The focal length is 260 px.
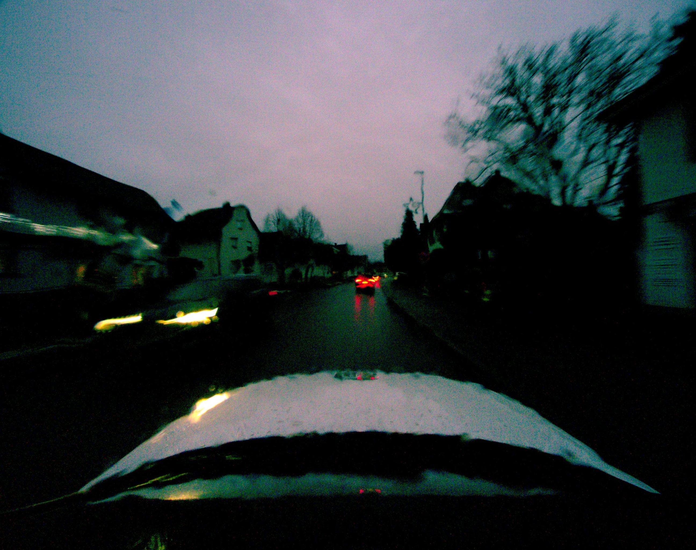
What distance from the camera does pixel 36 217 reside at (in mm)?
12432

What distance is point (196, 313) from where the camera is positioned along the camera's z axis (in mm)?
5217

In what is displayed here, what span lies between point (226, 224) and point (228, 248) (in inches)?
110

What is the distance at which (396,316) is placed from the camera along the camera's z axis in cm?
989

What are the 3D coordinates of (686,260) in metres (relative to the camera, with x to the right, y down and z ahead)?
(8.93, -0.34, 6.97)

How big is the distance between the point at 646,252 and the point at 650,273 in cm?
66

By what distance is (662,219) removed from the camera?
23.1 ft

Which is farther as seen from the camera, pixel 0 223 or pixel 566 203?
pixel 566 203

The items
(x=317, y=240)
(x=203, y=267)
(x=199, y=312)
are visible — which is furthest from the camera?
(x=317, y=240)

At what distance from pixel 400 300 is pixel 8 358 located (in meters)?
13.1

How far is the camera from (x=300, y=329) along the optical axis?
7439mm

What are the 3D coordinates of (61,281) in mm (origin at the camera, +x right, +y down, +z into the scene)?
(-14940, 397, 13341)

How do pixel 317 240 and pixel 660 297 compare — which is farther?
pixel 317 240

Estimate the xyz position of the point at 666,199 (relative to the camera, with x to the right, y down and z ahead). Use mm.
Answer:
(8835, -2068, 7340)

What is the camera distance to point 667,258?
24.2 feet

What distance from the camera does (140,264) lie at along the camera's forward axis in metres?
18.2

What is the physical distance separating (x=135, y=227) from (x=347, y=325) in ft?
61.2

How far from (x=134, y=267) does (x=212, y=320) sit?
1751cm

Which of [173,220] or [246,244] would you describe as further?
[246,244]

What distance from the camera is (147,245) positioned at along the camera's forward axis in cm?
1902

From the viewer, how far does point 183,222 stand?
106 feet

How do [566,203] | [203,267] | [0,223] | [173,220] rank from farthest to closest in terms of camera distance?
[203,267], [173,220], [566,203], [0,223]

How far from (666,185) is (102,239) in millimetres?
25295
